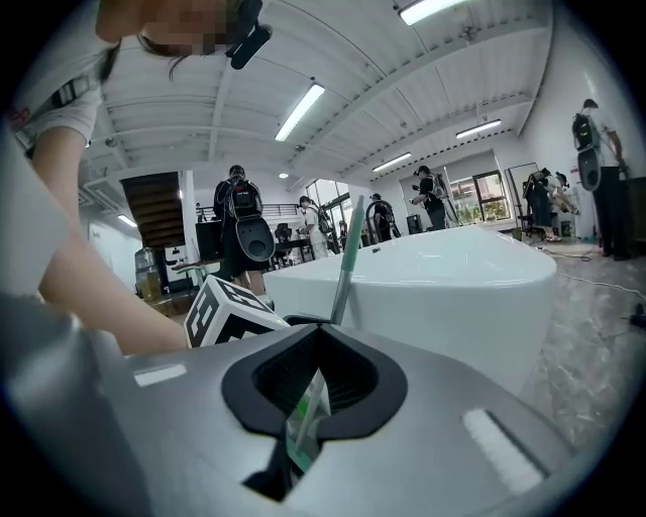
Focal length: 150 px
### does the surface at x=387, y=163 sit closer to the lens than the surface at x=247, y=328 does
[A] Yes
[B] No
B

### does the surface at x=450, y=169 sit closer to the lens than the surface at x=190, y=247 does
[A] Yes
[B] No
B

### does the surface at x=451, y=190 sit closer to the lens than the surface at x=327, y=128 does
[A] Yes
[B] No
B

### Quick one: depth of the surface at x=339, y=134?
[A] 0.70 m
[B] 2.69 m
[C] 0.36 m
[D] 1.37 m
B

